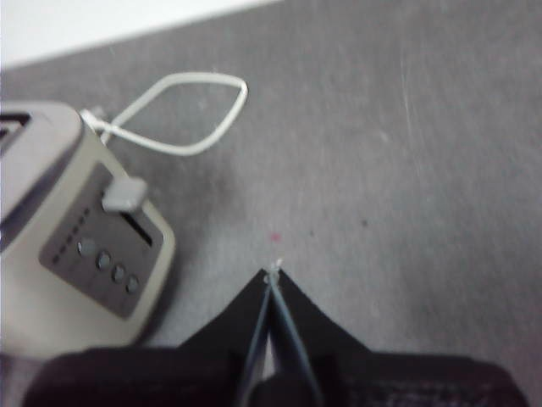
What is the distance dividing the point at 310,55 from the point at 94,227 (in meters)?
0.408

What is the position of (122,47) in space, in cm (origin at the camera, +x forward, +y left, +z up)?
(69.9, 28.3, 28.3)

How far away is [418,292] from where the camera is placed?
1.049ft

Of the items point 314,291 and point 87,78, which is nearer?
point 314,291

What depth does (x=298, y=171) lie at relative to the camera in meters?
0.431

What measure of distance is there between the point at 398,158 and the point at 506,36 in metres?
0.242

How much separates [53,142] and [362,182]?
0.280m

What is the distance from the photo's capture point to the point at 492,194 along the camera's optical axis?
0.360m

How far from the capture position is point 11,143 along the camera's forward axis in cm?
25.5

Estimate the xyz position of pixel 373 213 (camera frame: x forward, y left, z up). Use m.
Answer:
(0.376, -0.094, -0.011)

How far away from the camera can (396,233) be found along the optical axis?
35.7 cm

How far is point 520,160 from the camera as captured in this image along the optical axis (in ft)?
1.231

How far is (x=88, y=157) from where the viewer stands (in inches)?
10.51

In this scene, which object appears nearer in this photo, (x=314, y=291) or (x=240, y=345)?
(x=240, y=345)

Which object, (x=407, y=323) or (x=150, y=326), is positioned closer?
(x=407, y=323)

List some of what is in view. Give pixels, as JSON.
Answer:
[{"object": "white power cord", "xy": [182, 115]}]

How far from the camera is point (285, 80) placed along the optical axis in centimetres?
53.4

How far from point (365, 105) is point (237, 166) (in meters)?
0.173
